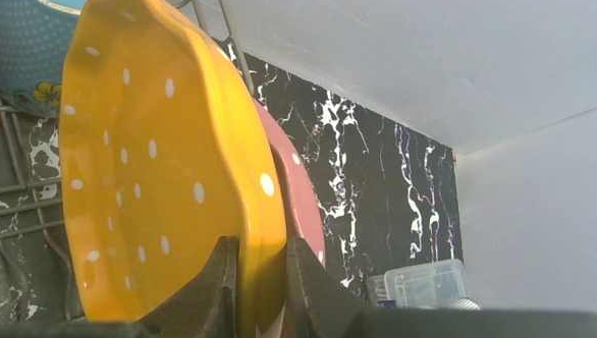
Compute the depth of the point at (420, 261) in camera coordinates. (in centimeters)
about 56.3 centimeters
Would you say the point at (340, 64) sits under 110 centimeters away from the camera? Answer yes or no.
yes
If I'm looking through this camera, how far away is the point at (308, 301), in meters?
about 0.086 meters
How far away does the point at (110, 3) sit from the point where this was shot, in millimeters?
about 186 millimeters
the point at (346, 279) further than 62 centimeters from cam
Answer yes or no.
no
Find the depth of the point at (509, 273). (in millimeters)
about 607 millimeters
